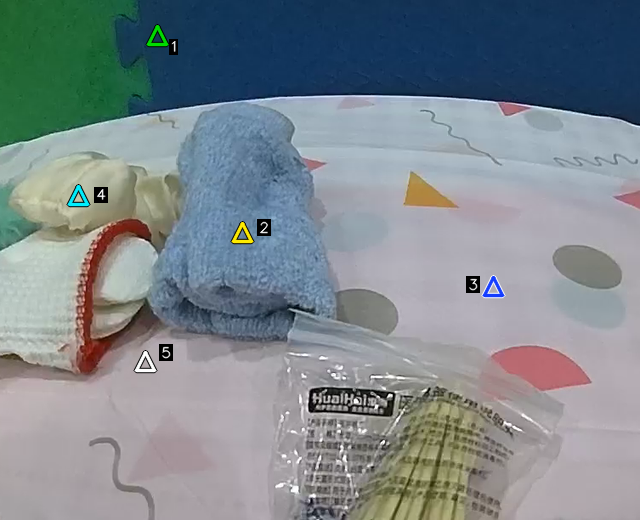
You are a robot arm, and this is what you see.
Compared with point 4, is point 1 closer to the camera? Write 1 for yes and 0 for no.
0
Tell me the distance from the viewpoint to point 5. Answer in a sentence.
Point 5 appears at a camera distance of 6.8 in.
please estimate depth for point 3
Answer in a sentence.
The estimated depth of point 3 from the camera is 7.6 in.
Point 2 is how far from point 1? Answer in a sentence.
The distance separating point 1 and point 2 is roughly 11.8 in.
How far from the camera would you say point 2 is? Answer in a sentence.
Seen from the camera, point 2 lies at a depth of 6.6 in.
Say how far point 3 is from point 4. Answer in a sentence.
distance from point 3 to point 4 is roughly 6.4 in
